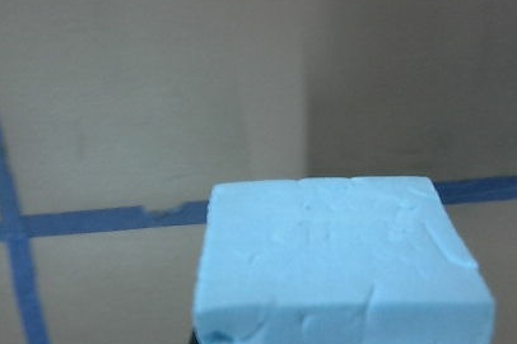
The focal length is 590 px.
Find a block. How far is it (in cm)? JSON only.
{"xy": [344, 303], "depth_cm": 11.5}
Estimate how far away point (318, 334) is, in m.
0.12
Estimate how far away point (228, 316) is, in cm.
11.5
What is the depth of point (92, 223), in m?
0.24
